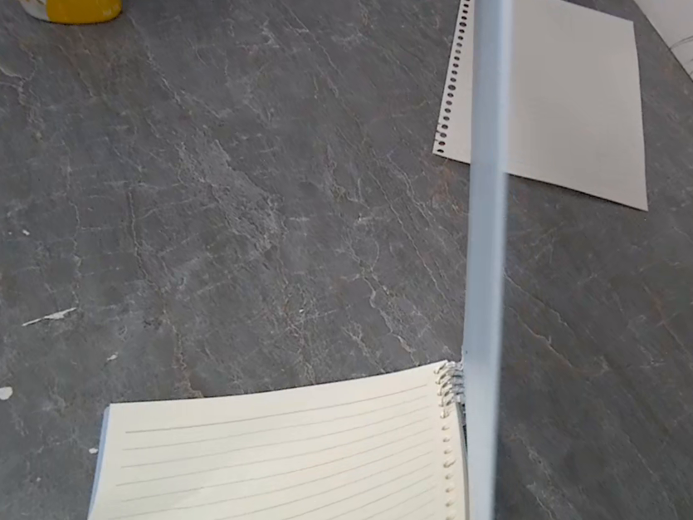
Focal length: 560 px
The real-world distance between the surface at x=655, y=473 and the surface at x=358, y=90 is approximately 34.7 cm.
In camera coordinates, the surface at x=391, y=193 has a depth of 41.3 cm.
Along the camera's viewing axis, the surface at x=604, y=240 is 39.4 cm out.
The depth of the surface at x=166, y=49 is 48.9 cm.
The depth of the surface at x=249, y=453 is 30.2 cm.
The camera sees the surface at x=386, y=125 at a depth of 45.3 cm.
